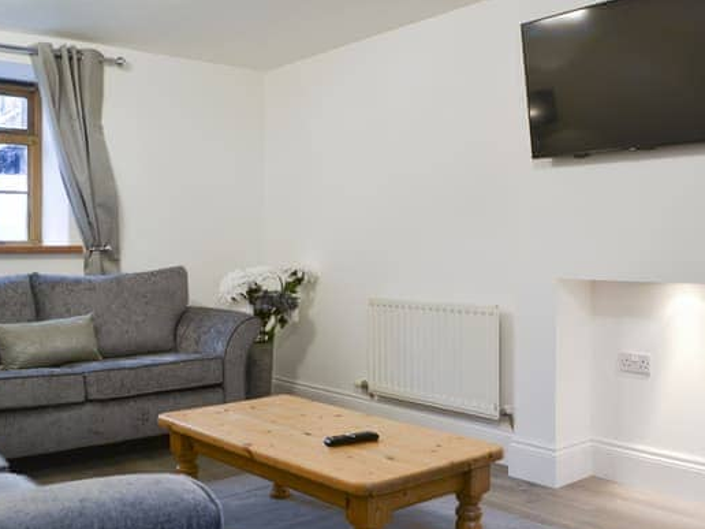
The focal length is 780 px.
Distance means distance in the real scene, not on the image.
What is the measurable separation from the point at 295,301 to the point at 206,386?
0.88 m

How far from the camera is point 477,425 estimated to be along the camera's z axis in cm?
395

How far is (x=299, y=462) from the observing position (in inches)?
92.2

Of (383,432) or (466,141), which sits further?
(466,141)

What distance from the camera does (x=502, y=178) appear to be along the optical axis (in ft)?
12.6

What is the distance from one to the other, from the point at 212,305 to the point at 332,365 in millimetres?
956

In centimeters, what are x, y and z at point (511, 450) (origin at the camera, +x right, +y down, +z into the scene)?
(74, 86, 363)

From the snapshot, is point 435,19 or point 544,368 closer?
point 544,368

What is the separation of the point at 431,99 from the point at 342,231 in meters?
1.06

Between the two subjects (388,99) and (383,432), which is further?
(388,99)

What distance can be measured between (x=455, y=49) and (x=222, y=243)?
7.03 feet

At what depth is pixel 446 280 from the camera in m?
4.14

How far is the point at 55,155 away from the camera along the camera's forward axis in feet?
15.1

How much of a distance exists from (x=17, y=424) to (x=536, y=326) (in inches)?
92.6

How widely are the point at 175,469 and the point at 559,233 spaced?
2030 millimetres

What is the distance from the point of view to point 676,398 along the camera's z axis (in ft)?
10.8

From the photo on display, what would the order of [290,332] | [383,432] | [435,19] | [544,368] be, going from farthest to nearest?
[290,332] → [435,19] → [544,368] → [383,432]

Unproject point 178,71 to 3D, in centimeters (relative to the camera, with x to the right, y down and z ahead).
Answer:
(-114, -126, 506)

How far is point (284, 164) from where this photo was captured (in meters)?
5.30

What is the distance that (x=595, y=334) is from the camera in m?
3.58

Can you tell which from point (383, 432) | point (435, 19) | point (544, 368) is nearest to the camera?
point (383, 432)

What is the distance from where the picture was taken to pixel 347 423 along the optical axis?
286 centimetres

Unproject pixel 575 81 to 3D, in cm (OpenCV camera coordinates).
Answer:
(91, -75, 316)
